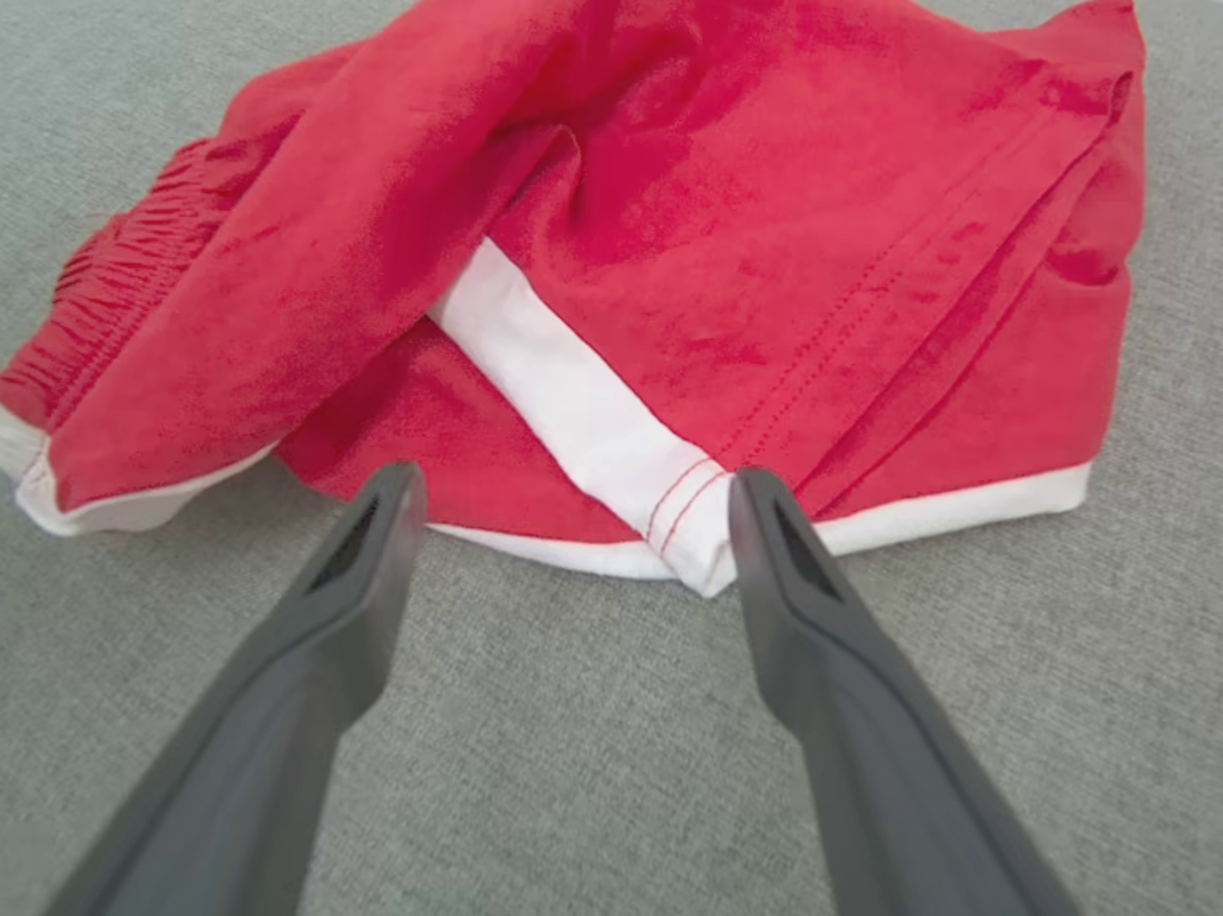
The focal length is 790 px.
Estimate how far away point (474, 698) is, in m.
0.152
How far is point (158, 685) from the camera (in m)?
0.165
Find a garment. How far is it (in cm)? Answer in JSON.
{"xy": [676, 222], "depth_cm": 18.3}
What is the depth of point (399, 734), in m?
0.151
